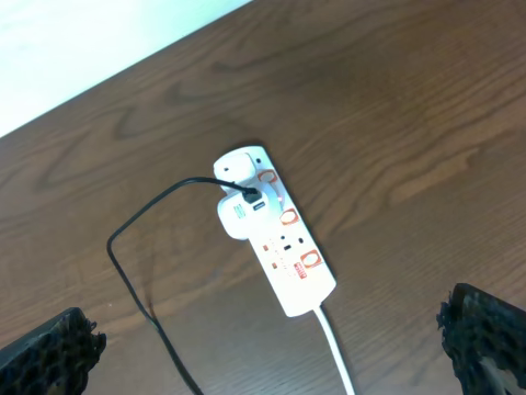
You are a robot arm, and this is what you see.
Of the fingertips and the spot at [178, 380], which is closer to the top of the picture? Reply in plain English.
The fingertips are closer to the top edge than the spot at [178, 380].
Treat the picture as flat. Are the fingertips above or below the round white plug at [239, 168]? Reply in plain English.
In the picture, the fingertips are below the round white plug at [239, 168].
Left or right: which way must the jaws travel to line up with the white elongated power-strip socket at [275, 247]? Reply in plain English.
Easy: right.
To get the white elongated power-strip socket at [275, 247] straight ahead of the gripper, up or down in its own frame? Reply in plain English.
Go down.
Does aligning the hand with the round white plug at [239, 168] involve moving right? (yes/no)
no
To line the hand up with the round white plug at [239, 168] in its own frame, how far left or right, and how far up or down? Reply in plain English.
Go 2.1 cm left and 7.7 cm down.
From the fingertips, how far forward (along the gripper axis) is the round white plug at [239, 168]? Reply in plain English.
Estimated 33.1 cm.
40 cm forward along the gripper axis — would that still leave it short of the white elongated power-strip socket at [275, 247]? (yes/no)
no
